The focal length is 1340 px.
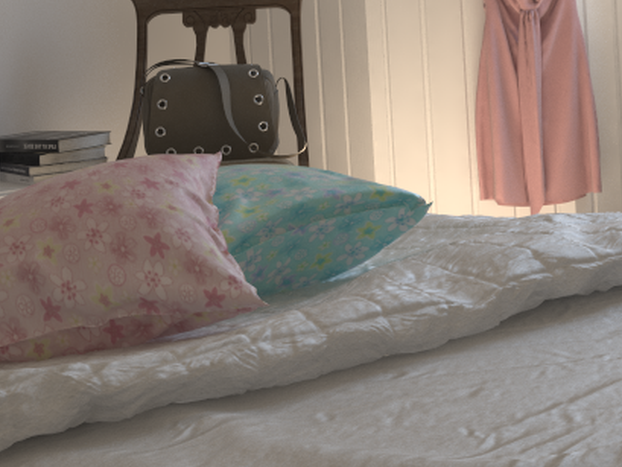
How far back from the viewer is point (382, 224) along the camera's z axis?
1684 millimetres

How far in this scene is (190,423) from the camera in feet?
3.87

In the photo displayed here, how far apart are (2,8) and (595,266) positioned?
2325mm

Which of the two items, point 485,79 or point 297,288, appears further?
point 485,79

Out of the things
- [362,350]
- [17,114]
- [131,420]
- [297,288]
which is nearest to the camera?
[131,420]

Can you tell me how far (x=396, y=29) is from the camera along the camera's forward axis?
347 centimetres

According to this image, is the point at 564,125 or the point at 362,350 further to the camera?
the point at 564,125

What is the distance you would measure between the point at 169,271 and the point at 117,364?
0.19 meters

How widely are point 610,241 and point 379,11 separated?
6.46 feet

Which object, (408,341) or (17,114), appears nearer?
(408,341)

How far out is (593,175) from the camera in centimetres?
346

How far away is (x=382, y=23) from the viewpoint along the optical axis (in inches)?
137

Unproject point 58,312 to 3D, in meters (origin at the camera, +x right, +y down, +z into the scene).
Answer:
(-0.25, 0.07, 1.35)

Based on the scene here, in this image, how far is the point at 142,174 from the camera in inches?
58.0

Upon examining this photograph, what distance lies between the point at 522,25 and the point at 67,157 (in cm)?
118

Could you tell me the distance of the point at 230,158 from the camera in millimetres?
3190

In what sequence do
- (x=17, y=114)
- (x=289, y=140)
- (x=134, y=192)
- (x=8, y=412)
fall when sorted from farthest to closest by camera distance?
(x=289, y=140) > (x=17, y=114) > (x=134, y=192) > (x=8, y=412)

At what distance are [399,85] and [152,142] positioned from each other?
2.34 ft

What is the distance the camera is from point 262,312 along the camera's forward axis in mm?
1550

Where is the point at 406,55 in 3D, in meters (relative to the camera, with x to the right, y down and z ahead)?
(0.25, -0.46, 3.48)

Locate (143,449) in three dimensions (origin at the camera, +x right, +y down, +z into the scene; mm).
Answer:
(-134, 170, 1125)

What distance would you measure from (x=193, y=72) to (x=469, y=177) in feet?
2.67

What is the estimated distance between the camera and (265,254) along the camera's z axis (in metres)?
1.59
